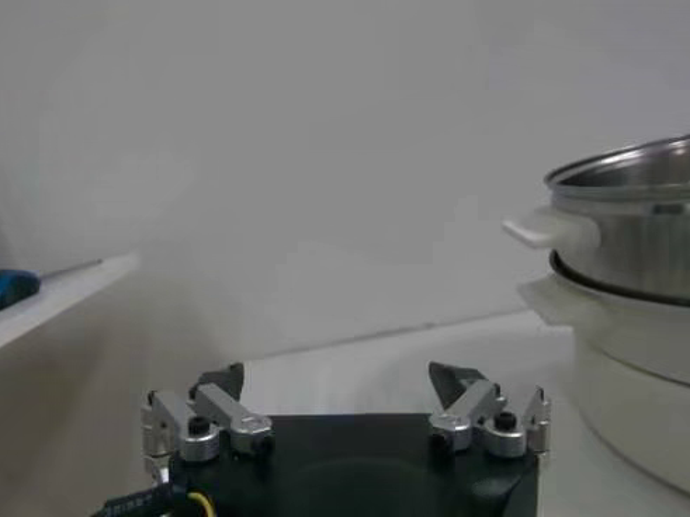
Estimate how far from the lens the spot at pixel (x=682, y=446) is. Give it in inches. About 12.4 in.
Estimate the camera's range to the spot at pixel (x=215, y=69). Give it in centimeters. The spot at pixel (x=215, y=69) sits about 61.8 cm away.
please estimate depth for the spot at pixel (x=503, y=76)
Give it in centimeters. Estimated at 61.6 cm.
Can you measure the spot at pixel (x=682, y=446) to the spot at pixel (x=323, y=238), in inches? Just about 18.1 in.
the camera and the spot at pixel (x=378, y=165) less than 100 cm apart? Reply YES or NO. YES
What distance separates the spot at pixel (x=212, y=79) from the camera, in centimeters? The camera is 62.0 cm from the spot at pixel (x=212, y=79).
